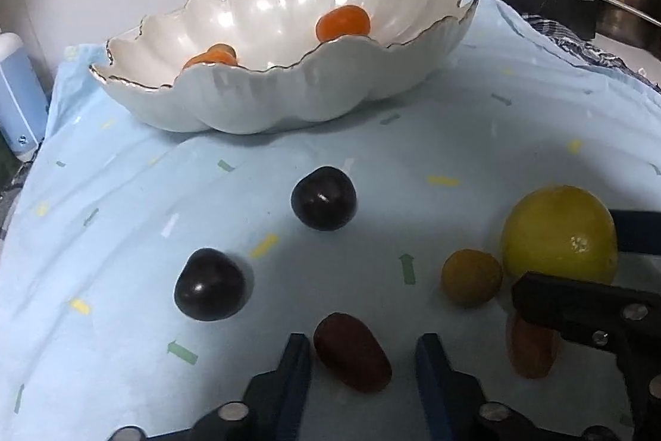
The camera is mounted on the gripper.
Prompt: For the yellow lemon to come late in a sideways sweep across the picture, which side should the sweep start on, right or left? Format: JSON
Response: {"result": "left"}

Prompt: Suppose the image is mirrored across its horizontal midline. Is the small tan fruit at (471, 278) then right or left of centre? Format: JSON
Response: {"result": "right"}

Prompt: Measuring horizontal pixel position from the image's left edge, is the small tan fruit at (471, 278) farther from that edge than the dark red oblong fruit at (352, 352)? Format: JSON
Response: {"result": "yes"}

Prompt: If the dark red oblong fruit at (352, 352) and the orange-red fruit at (531, 346) swapped places, on which side of the orange-red fruit at (531, 346) would the dark red oblong fruit at (352, 352) then be in the image, left or right? Format: JSON
Response: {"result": "right"}

Prompt: If you slide a card upward over the picture from the bottom, which of the yellow lemon or the orange-red fruit at (531, 346) disappears later? Format: JSON
Response: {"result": "the yellow lemon"}

